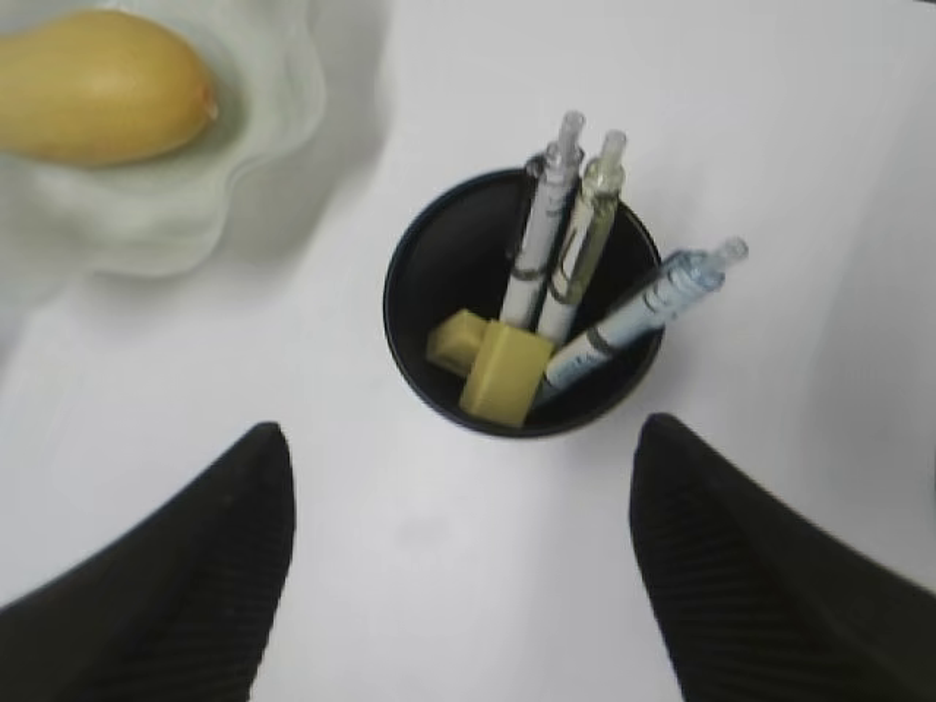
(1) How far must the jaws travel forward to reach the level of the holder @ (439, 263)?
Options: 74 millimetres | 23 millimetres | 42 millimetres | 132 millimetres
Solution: 132 millimetres
